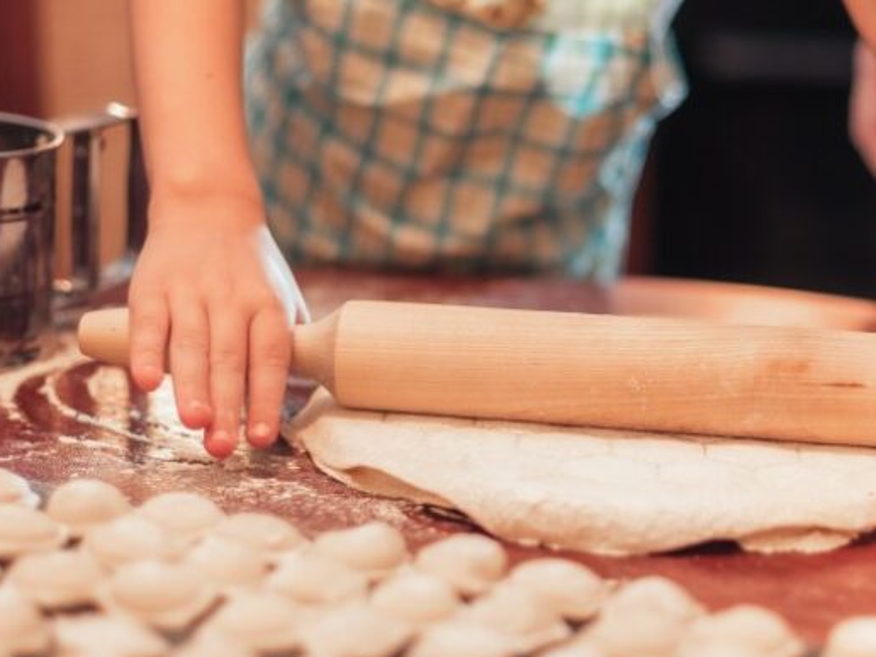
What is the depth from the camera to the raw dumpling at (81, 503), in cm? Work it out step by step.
Opposite edges: (42, 506), (130, 506)
Actual size across the view ≈ 3.7 cm
Size in the image = 130 − 42 = 88 px
Focal length ≈ 1820 px
Distance = focal length × actual size ÷ size in the image = 1820 × 3.7 ÷ 88 = 76.5 cm
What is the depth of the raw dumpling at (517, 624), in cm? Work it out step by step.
Opposite edges: (498, 583), (547, 646)
Actual size across the view ≈ 3.0 cm
Size in the image = √((547 − 498)² + (646 − 583)²) = 80 px
Distance = focal length × actual size ÷ size in the image = 1820 × 3.0 ÷ 80 = 68.2 cm
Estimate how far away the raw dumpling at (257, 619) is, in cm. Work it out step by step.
Opposite edges: (217, 609), (298, 642)
Actual size across the view ≈ 3.2 cm
Size in the image = √((298 − 217)² + (642 − 609)²) = 87 px
Distance = focal length × actual size ÷ size in the image = 1820 × 3.2 ÷ 87 = 66.9 cm
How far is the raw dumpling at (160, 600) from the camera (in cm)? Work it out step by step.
Opposite edges: (113, 573), (206, 611)
Actual size across the view ≈ 3.8 cm
Size in the image = √((206 − 113)² + (611 − 573)²) = 100 px
Distance = focal length × actual size ÷ size in the image = 1820 × 3.8 ÷ 100 = 69.2 cm
